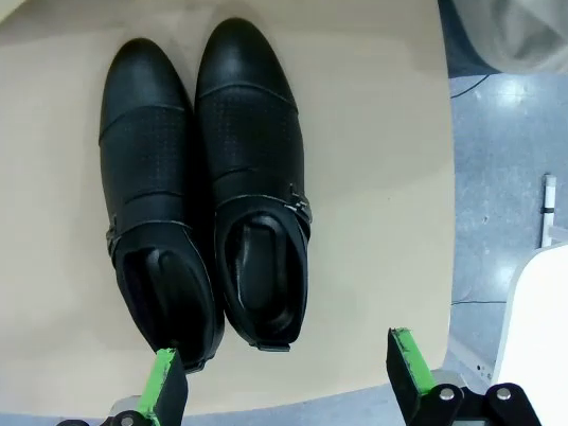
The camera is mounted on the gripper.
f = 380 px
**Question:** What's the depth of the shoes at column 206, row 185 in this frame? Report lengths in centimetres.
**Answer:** Roughly 27.9 cm

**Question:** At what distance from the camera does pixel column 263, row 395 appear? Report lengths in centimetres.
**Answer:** Roughly 39.0 cm

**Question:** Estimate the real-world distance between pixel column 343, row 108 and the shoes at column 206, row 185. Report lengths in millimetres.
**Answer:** Roughly 155 mm

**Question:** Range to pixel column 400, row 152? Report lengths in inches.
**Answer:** Roughly 14.4 in

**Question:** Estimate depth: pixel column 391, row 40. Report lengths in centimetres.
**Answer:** Roughly 34.6 cm

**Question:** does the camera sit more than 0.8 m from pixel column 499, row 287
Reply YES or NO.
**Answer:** YES

